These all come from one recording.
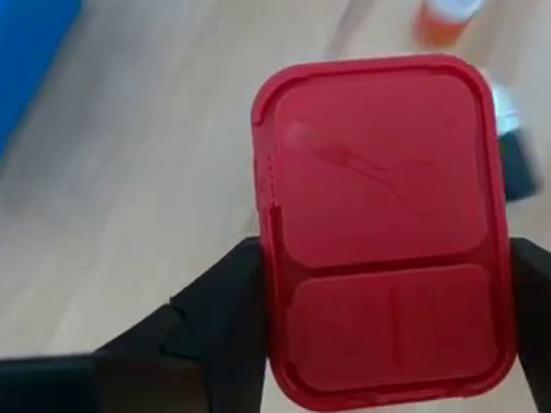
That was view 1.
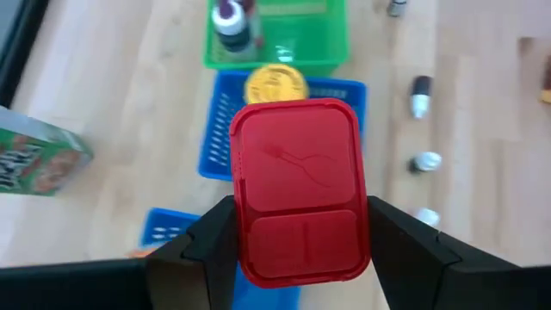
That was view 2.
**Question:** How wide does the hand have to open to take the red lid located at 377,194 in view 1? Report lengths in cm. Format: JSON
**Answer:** {"answer_cm": 4.5}

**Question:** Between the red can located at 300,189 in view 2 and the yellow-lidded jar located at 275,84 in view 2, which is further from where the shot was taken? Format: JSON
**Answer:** {"answer": "yellow-lidded jar"}

